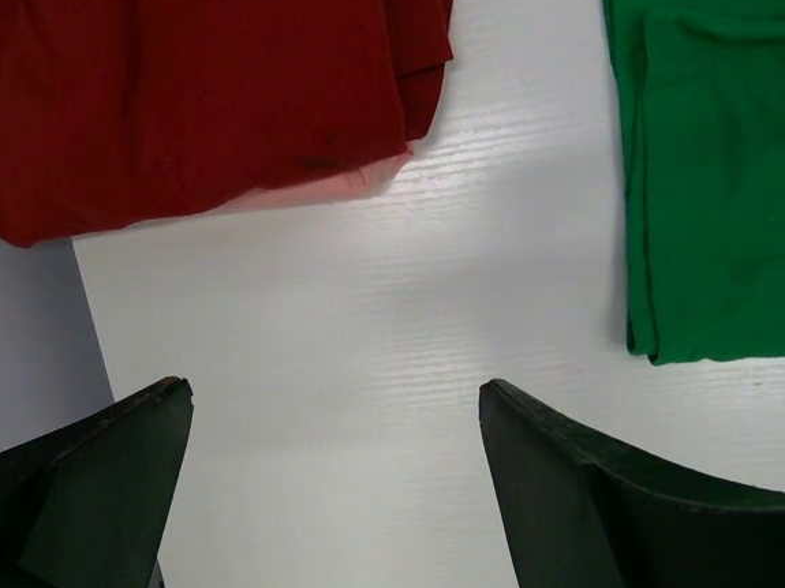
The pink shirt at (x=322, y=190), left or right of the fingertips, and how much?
left by 0.7 cm
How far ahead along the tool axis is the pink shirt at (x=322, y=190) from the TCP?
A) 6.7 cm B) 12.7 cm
B) 12.7 cm
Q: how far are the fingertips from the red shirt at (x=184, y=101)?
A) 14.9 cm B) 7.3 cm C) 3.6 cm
A) 14.9 cm
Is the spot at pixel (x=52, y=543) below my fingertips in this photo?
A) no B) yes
B) yes
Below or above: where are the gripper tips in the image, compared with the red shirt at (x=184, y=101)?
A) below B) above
A) below
